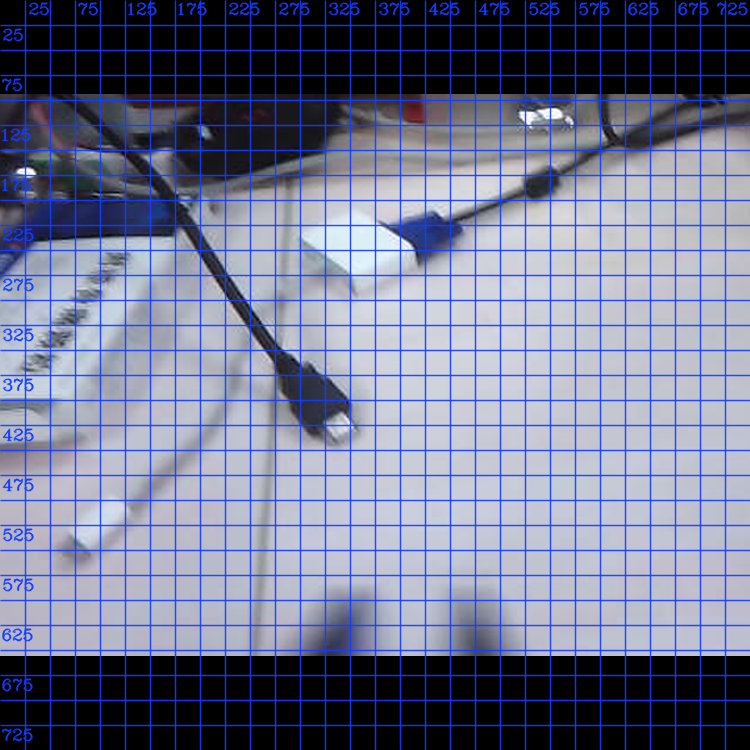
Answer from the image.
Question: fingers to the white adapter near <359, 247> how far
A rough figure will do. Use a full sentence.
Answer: The gap from the gripper tips to the white adapter near <359, 247> is around 348 millimetres.

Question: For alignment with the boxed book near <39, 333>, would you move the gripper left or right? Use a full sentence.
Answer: For alignment with the boxed book near <39, 333>, the direction of travel is left.

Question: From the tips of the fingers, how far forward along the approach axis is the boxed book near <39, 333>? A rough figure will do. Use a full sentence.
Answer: The approach-axis offset between the TCP and the boxed book near <39, 333> is 247 millimetres.

